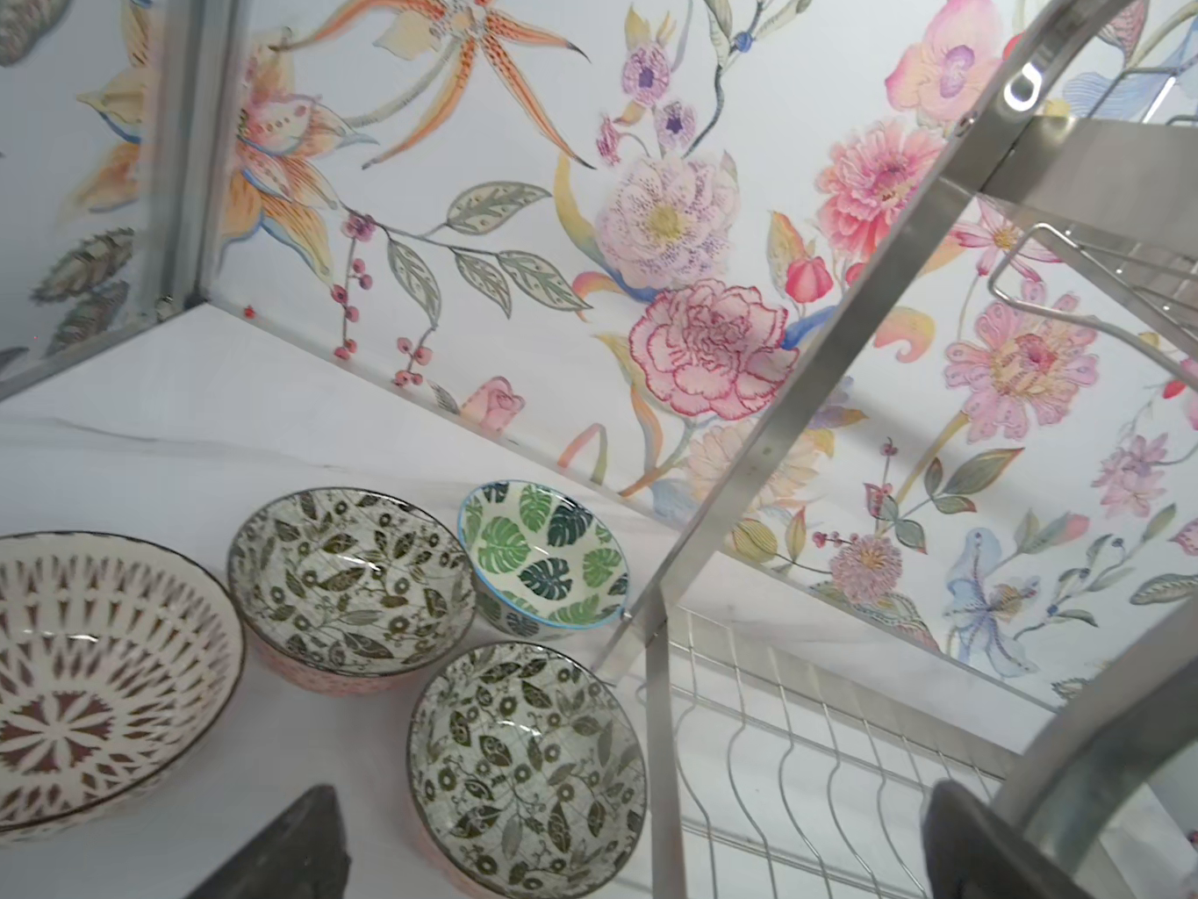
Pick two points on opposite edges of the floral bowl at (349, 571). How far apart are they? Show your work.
Physical size ≈ 10.5 cm
Edge pixels: (305, 491), (398, 673)
Apparent size = sqrt((398 - 305)^2 + (673 - 491)^2) = 204 px
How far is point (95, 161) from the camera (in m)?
0.411
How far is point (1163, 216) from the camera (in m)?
0.168
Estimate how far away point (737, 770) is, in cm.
40.0
